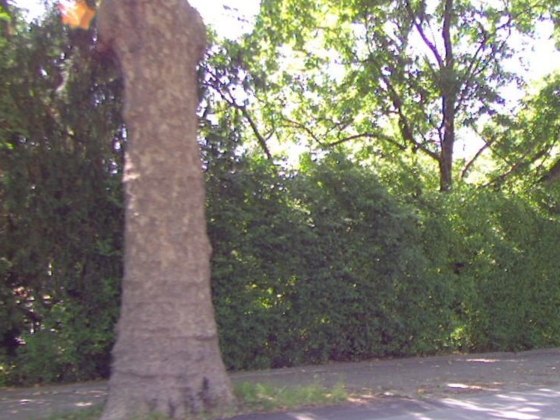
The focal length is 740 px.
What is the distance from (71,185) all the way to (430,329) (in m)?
8.52

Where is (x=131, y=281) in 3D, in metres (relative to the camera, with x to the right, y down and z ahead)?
(-1.53, 0.72, 7.70)

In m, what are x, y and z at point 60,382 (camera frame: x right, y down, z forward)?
(-3.29, 2.48, 11.01)

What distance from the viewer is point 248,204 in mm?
12704

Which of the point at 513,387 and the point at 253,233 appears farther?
the point at 253,233

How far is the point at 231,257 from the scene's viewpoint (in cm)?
1213

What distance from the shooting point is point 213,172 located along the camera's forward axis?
12.4m

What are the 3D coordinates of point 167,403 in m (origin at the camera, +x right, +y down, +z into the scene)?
(-1.12, 1.85, 7.24)

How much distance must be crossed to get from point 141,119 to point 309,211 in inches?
246

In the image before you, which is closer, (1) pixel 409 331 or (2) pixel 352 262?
(2) pixel 352 262

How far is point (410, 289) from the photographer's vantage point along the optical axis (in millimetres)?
14868

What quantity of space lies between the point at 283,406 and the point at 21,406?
328 cm

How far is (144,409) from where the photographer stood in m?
7.17

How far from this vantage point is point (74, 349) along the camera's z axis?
417 inches

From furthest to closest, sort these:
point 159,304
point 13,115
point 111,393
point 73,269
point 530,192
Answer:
point 530,192, point 73,269, point 13,115, point 159,304, point 111,393

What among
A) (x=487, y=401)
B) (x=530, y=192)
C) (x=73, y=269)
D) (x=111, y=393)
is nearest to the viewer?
(x=111, y=393)

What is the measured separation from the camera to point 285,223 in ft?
42.7

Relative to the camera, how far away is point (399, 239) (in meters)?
14.5

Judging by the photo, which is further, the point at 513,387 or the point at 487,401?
the point at 513,387

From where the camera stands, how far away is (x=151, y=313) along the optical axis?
24.7 ft

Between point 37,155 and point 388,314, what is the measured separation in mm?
7584

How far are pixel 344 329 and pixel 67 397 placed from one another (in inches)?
254

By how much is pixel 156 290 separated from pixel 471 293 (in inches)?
399
